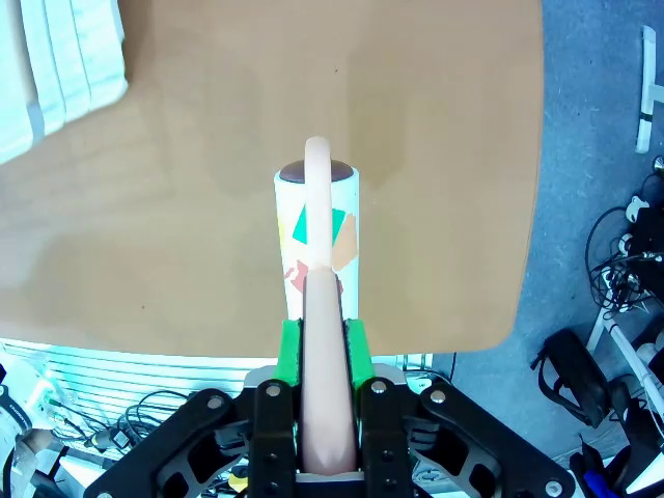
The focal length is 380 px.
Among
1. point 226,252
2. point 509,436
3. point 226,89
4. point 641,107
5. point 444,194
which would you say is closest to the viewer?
point 509,436

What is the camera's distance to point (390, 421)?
9.5cm

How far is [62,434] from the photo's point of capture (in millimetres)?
806

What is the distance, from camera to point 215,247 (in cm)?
39.7

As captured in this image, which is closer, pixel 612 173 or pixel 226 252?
pixel 226 252

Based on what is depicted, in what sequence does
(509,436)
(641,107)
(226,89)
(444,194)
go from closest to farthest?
(509,436) < (226,89) < (444,194) < (641,107)

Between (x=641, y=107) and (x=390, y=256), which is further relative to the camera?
(x=641, y=107)

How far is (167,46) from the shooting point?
294 mm

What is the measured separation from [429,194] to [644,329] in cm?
186.9

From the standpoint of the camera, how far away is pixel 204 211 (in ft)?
1.24

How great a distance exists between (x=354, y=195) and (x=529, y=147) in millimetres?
235

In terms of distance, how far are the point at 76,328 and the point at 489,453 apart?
1.939ft

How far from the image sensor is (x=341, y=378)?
118 millimetres

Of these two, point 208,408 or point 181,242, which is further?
point 181,242

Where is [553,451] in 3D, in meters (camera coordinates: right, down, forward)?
(1.452, 1.291, 1.922)

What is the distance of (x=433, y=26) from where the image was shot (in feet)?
0.92

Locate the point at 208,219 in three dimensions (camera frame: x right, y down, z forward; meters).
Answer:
(-0.132, -0.038, 0.381)

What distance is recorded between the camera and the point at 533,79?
29.4cm

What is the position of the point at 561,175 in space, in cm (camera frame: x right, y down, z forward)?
(78.0, -27.1, 109.2)

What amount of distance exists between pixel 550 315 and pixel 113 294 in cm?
154.7

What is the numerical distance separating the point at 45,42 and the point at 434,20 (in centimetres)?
41.1

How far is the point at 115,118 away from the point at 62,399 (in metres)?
0.77

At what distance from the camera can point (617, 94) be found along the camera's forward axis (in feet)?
3.03
